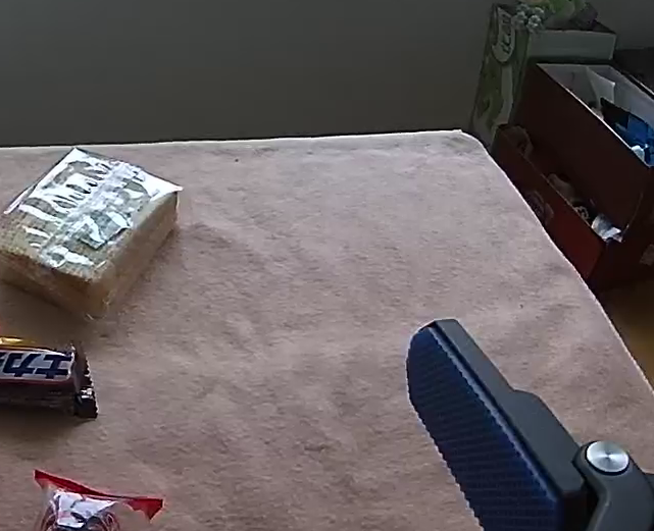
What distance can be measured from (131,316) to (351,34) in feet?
2.271

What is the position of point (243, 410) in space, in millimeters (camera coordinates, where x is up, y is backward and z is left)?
(-72, -305, 38)

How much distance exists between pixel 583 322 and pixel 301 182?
230 mm

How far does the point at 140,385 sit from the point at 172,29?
66.6 centimetres

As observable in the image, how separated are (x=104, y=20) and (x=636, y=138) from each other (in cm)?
77.8

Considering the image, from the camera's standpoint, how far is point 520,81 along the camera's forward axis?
91.4 cm

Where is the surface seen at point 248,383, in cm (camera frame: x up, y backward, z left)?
(-6.1, -31.8, 3.8)

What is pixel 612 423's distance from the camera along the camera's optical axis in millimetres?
318

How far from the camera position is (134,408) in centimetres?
29.6

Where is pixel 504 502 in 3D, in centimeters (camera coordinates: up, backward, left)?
(-3.6, -8.7, -2.8)

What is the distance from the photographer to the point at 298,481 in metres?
0.278

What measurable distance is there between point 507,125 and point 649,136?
0.238 m

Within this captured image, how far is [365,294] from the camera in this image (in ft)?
1.267

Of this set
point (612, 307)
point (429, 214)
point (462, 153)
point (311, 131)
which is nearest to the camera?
point (429, 214)

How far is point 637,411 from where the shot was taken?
324 mm

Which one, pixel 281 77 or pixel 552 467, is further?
pixel 281 77

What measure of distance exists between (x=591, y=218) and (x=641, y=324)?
155mm

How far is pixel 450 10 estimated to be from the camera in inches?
36.44

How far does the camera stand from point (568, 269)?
41.5 centimetres

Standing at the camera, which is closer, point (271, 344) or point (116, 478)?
point (116, 478)

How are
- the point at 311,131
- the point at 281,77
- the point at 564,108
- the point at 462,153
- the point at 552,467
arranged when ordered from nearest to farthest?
the point at 552,467
the point at 462,153
the point at 564,108
the point at 281,77
the point at 311,131

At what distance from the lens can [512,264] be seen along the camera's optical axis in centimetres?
42.2

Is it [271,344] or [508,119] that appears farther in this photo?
[508,119]
